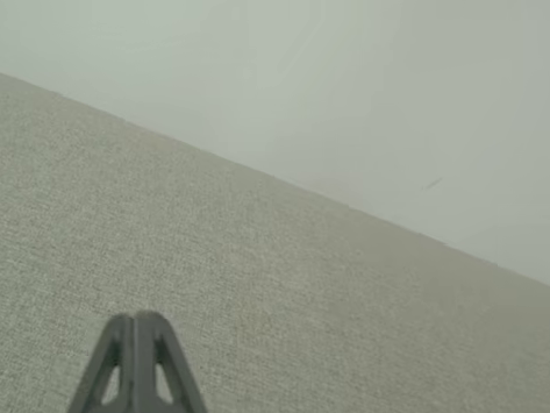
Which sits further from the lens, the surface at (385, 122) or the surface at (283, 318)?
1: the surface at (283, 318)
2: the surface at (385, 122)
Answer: 2
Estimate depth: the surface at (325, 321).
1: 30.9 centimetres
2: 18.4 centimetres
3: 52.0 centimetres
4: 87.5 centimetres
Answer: 1
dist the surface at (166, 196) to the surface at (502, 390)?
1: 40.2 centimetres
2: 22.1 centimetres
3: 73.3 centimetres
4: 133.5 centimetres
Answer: 2
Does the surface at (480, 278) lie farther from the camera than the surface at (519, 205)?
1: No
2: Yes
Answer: 1
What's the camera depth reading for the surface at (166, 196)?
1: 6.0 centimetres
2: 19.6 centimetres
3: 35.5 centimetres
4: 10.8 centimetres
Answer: 3
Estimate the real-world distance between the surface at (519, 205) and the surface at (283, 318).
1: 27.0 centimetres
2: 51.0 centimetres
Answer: 2
